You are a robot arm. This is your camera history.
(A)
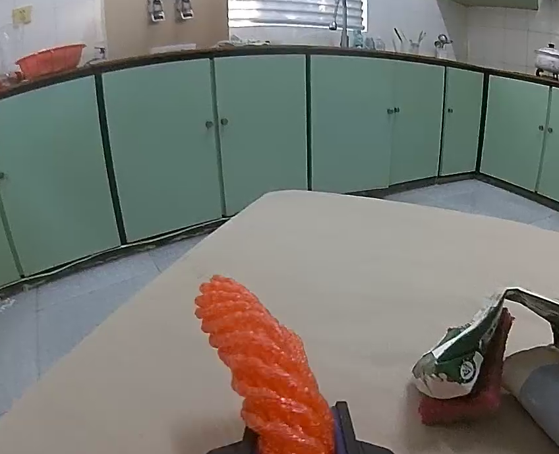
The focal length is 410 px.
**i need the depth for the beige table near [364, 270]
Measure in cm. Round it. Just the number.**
35

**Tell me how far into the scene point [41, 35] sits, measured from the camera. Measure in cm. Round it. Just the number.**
146

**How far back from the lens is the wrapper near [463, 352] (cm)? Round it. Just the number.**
16

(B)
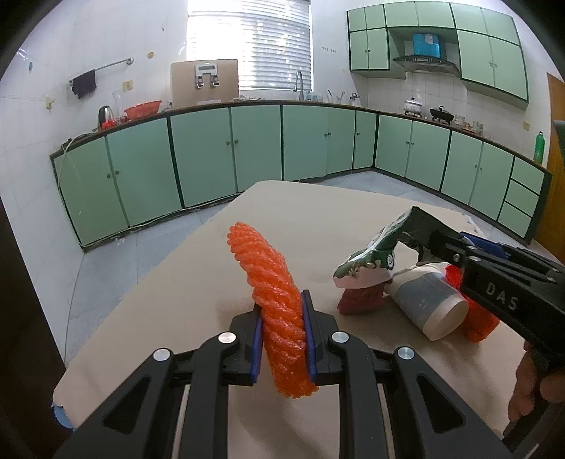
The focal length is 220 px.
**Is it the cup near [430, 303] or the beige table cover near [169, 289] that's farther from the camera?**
beige table cover

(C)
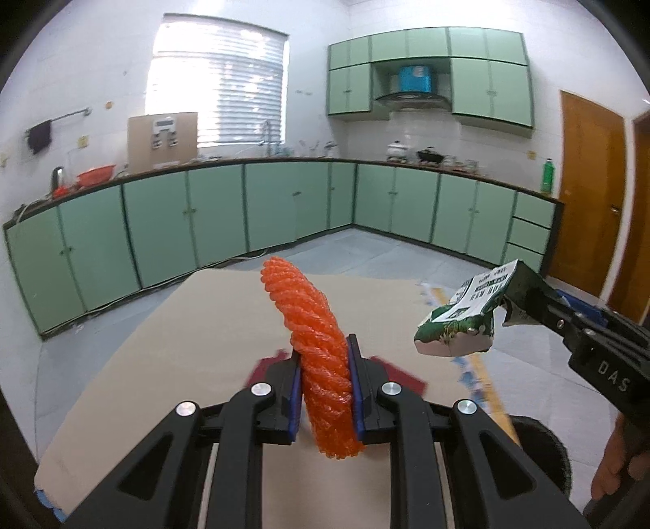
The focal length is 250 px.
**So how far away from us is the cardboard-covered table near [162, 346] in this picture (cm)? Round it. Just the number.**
31

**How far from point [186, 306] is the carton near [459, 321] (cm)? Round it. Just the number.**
44

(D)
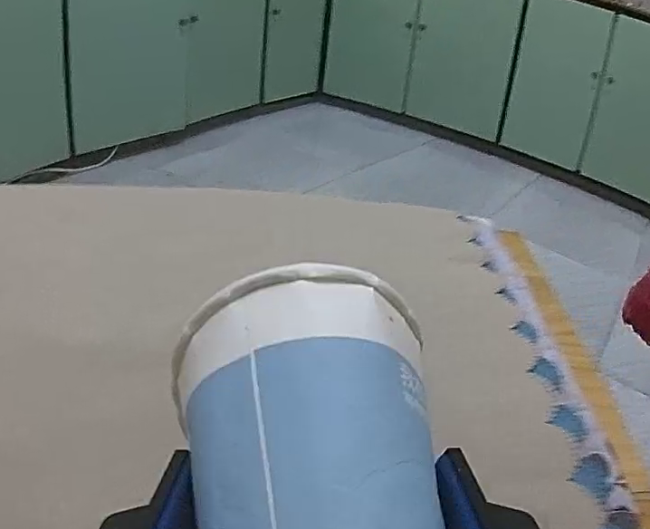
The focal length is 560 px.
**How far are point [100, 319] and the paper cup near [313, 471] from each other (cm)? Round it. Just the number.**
24

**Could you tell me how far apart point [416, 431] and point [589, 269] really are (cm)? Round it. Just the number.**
157

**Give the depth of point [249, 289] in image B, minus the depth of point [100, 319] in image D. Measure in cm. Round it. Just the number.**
-7

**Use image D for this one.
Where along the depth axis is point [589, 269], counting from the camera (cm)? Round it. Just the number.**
149

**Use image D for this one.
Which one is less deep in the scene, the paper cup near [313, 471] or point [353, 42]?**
paper cup near [313, 471]

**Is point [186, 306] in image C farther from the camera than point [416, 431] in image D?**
Yep

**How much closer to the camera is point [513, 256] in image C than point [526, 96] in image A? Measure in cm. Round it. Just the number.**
34

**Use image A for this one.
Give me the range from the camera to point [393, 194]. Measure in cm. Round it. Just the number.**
214

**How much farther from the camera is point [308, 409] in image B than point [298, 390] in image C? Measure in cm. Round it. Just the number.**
4

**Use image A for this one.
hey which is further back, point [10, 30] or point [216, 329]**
point [10, 30]

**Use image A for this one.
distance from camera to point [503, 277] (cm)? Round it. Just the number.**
32

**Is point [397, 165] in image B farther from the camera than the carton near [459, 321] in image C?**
Yep

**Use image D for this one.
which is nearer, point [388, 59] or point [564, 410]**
point [564, 410]

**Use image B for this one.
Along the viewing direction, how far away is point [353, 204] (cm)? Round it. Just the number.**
40

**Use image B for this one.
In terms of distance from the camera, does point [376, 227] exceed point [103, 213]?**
Nope

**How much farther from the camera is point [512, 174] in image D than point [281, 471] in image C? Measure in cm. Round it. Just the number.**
190

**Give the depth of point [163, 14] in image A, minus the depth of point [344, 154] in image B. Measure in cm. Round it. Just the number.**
-58

